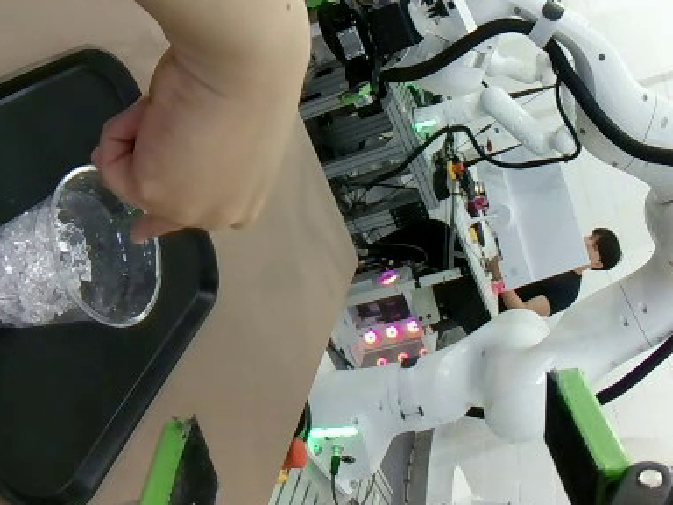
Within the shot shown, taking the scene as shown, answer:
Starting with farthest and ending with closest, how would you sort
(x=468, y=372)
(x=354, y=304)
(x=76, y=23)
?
(x=354, y=304), (x=468, y=372), (x=76, y=23)

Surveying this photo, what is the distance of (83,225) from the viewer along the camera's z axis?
0.377 meters

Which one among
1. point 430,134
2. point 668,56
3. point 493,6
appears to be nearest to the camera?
point 493,6

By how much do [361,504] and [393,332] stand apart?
86.59 inches

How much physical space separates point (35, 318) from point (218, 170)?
0.154 meters

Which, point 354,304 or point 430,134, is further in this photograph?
point 354,304

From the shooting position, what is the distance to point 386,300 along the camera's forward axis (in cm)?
326.2

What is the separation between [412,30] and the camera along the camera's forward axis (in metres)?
0.648

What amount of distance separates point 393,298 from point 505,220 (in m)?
0.816

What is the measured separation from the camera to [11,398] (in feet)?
1.209

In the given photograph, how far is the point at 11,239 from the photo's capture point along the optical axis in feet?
1.084

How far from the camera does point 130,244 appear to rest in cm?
37.8

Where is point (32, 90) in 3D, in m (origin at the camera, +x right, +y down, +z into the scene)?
(-0.237, -0.124, 0.442)

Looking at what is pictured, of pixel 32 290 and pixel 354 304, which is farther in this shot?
pixel 354 304

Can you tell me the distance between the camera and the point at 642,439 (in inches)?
113.94

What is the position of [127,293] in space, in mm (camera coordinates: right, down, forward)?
(-127, 25, 369)

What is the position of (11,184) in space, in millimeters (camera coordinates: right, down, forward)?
(-232, -47, 408)

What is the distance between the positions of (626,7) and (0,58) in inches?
157.29

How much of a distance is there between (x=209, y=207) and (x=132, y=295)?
97 mm

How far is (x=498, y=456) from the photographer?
343.0 cm

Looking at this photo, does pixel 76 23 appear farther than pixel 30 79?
Yes

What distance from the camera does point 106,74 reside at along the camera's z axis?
527 millimetres

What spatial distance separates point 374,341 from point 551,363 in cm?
248.2
